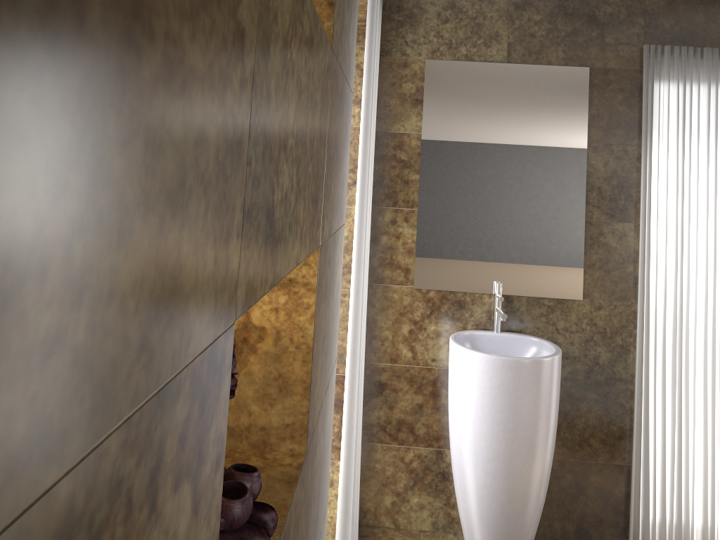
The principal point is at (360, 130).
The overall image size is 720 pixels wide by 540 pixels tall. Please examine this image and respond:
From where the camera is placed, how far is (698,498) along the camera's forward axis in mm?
2646

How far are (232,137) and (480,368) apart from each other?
221 centimetres

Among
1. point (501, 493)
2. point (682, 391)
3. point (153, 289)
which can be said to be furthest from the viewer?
point (682, 391)

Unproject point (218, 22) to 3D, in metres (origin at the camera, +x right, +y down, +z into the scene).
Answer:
(-0.09, -0.07, 0.40)

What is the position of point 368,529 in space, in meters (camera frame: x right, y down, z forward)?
(0.04, 1.78, 2.71)

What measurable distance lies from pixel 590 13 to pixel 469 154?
89cm

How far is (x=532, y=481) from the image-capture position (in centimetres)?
234

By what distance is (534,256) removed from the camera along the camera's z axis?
2.79 metres

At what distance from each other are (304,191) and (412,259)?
207 centimetres

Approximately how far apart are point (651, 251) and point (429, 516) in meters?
1.56

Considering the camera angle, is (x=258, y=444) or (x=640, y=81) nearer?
(x=258, y=444)

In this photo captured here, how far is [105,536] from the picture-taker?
0.28 meters

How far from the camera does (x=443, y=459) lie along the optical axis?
275 centimetres

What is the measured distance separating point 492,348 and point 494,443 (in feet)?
1.47

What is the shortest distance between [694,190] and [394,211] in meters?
1.37

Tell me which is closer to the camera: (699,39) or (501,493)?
(501,493)

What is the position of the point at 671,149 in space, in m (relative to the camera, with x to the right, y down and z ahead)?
(1.43, 0.09, 2.80)

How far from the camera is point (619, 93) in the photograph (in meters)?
2.84

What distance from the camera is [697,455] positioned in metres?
2.68

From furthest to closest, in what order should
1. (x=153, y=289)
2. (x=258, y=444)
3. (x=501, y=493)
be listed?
(x=501, y=493) > (x=258, y=444) > (x=153, y=289)

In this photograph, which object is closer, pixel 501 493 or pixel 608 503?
pixel 501 493

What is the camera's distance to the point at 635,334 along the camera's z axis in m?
2.75

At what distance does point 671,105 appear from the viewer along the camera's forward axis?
2.81 meters
